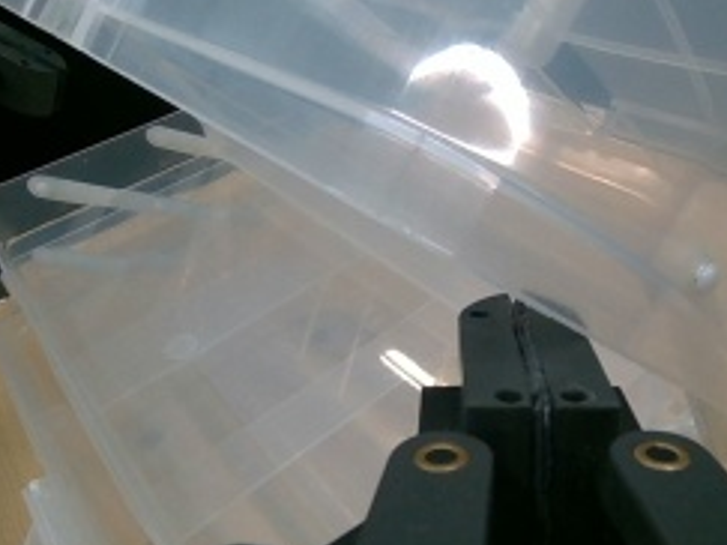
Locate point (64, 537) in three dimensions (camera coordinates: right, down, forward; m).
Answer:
(-0.104, 0.093, 0.241)

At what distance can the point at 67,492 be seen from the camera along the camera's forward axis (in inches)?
10.21

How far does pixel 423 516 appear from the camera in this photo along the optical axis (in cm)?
6.0

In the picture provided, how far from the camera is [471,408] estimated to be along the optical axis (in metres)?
0.077

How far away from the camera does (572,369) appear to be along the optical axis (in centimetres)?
8.4

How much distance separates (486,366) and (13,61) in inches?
12.24

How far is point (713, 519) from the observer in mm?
55

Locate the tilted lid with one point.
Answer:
(605, 139)

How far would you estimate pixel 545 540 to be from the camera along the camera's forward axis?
76 millimetres

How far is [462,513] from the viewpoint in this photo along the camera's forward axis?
0.060 metres

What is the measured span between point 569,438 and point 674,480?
1.5 cm

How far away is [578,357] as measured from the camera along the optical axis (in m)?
0.087

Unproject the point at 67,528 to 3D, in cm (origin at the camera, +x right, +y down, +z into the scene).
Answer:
(-10.4, 9.1, 24.3)
